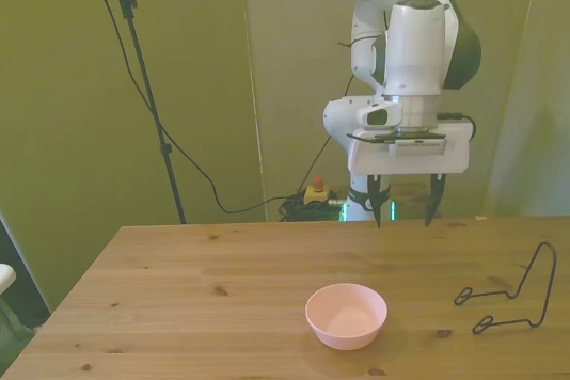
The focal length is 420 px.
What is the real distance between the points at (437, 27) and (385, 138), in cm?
16.6
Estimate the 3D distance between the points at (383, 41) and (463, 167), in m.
0.24
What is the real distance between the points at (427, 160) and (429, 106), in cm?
8.9
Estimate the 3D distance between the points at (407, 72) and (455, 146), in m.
0.15
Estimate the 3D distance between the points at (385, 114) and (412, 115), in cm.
4.0
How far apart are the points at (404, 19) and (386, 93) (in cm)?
10.1
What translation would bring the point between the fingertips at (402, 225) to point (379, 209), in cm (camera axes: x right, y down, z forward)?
-4.6, -2.6, -2.3
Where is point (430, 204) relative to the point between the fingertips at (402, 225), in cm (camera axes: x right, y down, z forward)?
4.1, -3.5, -2.8
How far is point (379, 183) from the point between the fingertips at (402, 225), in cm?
9.5
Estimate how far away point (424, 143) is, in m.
0.68
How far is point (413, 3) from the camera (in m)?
0.60
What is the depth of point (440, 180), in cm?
70.9
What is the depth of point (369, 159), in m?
0.69
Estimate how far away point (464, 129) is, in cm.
67.0
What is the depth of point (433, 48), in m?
0.60
